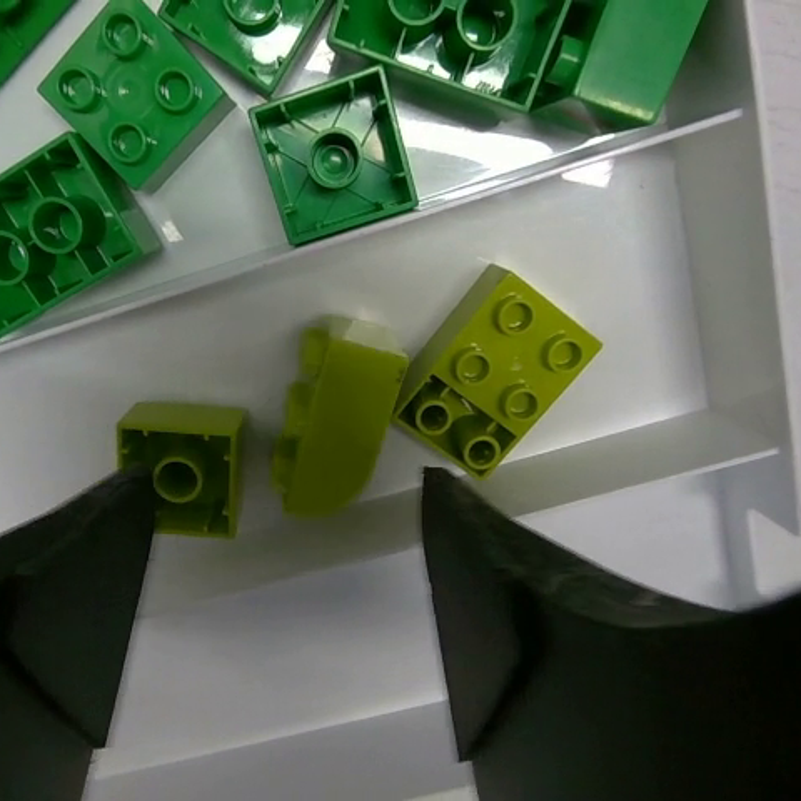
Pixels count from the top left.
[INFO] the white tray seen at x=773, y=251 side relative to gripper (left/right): right
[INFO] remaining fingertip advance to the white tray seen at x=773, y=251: 36 millimetres
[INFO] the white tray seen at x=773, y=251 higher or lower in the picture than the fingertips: higher
